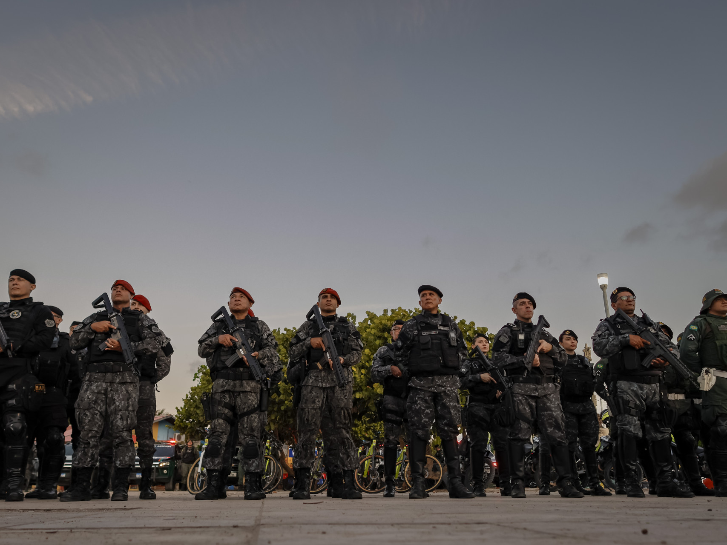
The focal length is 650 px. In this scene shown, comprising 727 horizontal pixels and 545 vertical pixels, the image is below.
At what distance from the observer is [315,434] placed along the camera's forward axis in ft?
23.8

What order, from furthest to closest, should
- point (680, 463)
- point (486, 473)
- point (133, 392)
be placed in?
point (486, 473), point (680, 463), point (133, 392)

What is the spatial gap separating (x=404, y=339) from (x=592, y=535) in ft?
14.8

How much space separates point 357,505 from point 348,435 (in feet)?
6.90

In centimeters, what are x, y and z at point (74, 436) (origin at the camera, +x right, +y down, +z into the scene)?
(-337, 191, 749)

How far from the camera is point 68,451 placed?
13540 millimetres

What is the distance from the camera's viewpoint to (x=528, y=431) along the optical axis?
7199 mm

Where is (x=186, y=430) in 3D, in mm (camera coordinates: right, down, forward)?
(-9573, 8557, 34857)

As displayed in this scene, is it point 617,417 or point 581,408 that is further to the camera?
point 581,408

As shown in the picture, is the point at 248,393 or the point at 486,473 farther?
the point at 486,473

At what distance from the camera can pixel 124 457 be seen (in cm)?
688

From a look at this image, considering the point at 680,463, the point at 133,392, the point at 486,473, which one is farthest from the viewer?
the point at 486,473

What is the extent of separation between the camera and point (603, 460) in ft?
36.1

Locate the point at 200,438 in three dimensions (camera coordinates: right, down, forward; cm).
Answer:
(-912, 933, 3608)

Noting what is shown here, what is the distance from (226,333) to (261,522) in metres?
4.05

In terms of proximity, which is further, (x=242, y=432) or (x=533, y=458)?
(x=533, y=458)

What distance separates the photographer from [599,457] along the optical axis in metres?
11.1

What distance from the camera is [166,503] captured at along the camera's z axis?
6.39 meters

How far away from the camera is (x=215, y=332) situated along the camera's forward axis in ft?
24.5

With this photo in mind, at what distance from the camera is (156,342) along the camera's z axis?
7220mm

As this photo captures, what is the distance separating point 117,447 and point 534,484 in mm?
11475

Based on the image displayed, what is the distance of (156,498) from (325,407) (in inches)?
102

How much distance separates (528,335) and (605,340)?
2.81ft
